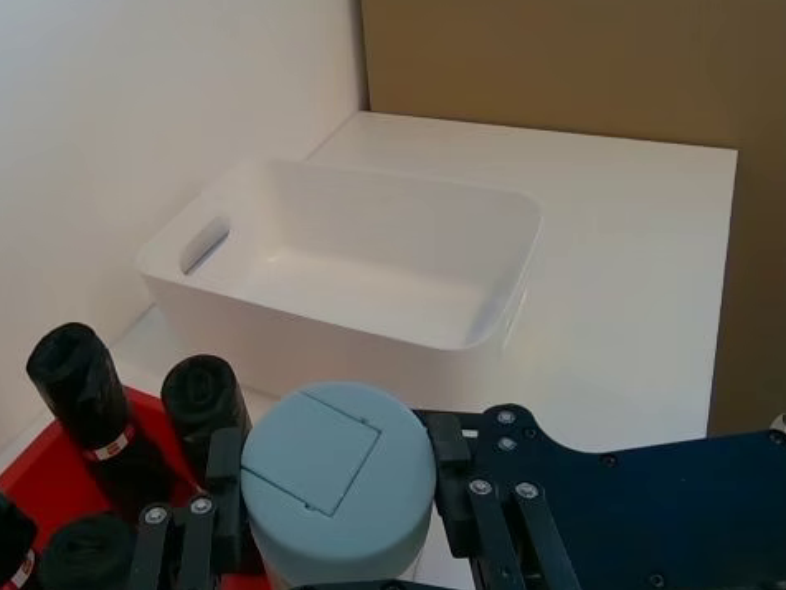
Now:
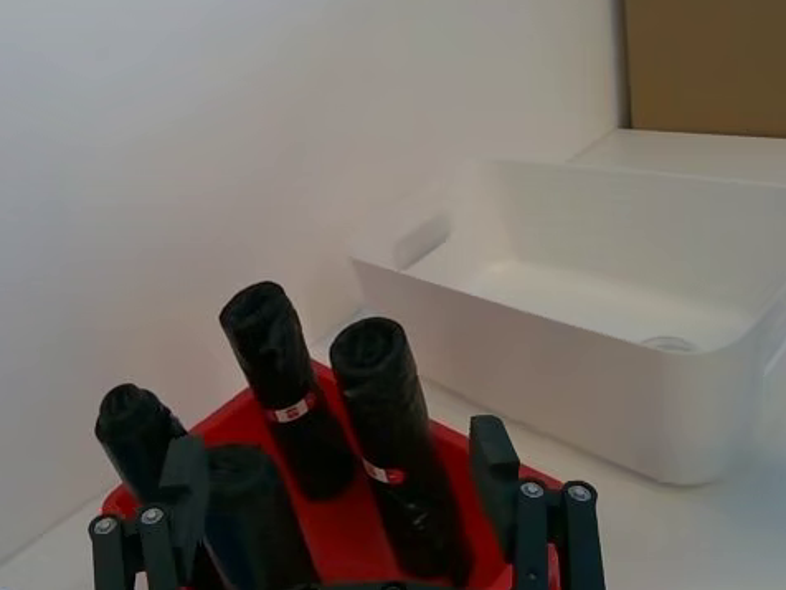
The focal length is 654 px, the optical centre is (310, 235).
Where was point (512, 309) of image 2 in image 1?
[311, 319]
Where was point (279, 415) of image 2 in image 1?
[100, 454]
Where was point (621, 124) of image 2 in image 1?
[362, 106]
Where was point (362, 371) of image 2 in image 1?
[200, 415]
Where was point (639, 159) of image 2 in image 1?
[381, 142]
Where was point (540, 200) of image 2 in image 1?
[310, 196]
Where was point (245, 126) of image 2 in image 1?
[13, 141]
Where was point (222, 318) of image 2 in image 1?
[29, 369]
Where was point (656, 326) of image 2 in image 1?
[413, 303]
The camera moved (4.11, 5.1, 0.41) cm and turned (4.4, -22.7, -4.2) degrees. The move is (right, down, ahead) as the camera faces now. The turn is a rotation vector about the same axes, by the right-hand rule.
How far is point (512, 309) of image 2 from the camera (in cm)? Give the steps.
Same point in image 1: (311, 319)
Lens distortion: small
With the camera's turn undone = (311, 319) rotated by (-4.4, 22.7, 4.2) degrees = (577, 391)
Parallax in y = 391 - 309 = 82 px
Pixels from centre = 391 - 235 = 156 px
Depth = (focal length * move down - pixels from centre * move ahead) / parallax = (654 * 5.1 - 156 * 0.41) / 82 = (3335.4 - 63.96) / 82 = 3271.44 / 82 = 39.9 cm
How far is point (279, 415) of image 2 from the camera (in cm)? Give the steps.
Same point in image 1: (100, 454)
Lens distortion: small
With the camera's turn undone = (100, 454) rotated by (-4.4, 22.7, 4.2) degrees = (347, 493)
Parallax in y = 493 - 415 = 78 px
Pixels from centre = 493 - 235 = 258 px
Depth = (focal length * move down - pixels from centre * move ahead) / parallax = (654 * 5.1 - 258 * 0.41) / 78 = (3335.4 - 105.78) / 78 = 3229.62 / 78 = 41.4 cm
